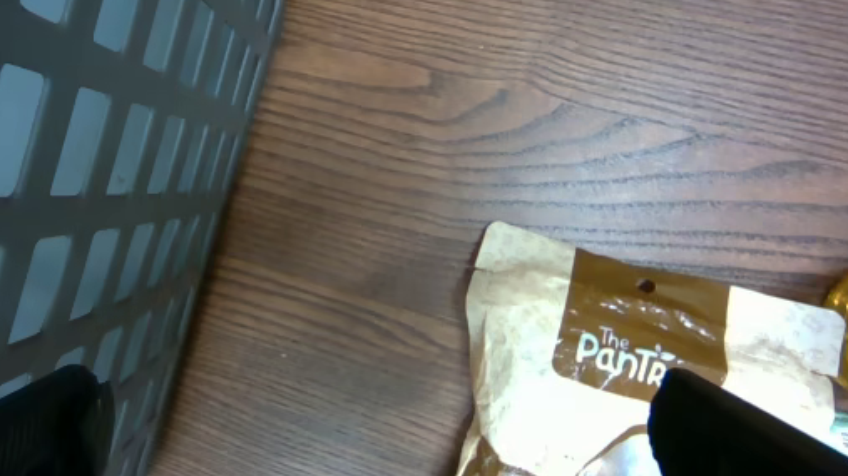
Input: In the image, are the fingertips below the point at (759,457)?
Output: No.
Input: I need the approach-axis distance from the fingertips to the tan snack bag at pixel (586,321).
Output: Along where the gripper points, the separation between its tips and the tan snack bag is 123 mm.
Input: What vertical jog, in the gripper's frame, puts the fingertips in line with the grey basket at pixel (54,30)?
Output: For the arm to point straight at the grey basket at pixel (54,30), its up/down shift in the tool frame is 56 mm up.
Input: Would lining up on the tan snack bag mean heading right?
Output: Yes.
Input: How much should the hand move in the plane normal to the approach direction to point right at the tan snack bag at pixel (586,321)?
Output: The alignment correction needed for the tan snack bag at pixel (586,321) in the gripper frame is 99 mm right and 79 mm down.
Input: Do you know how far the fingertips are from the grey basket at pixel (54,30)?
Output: The Euclidean distance from the gripper fingertips to the grey basket is 98 mm.
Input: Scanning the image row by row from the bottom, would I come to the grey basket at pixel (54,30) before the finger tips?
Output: No.
